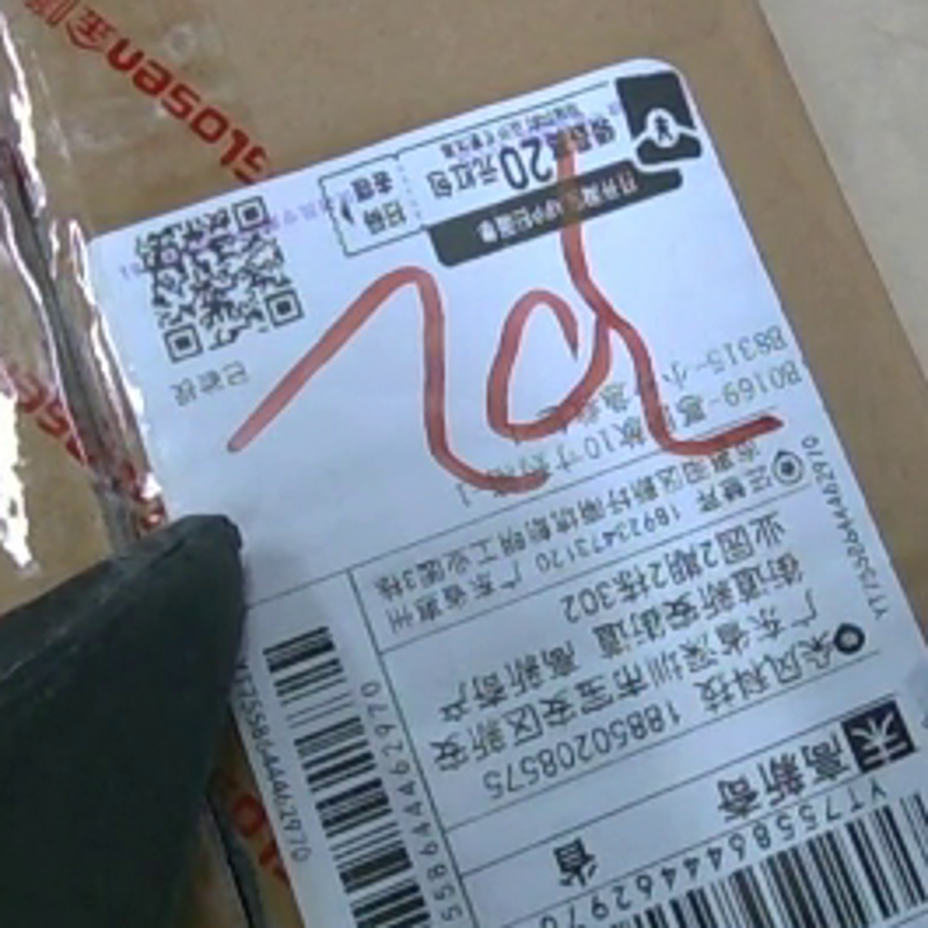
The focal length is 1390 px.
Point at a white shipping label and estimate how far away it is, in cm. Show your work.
Location: (674, 915)
Opposite edges: (264, 791), (894, 579)
Span in the image = sqrt((894 - 264)^2 + (791 - 579)^2) = 665 px
Actual span ≈ 7.4 cm
Distance from the camera = focal length * actual span / span in the image = 1390 * 7.4 / 665 = 15.5 cm
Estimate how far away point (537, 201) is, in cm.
16.5
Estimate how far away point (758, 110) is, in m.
0.171
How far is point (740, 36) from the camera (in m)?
0.173
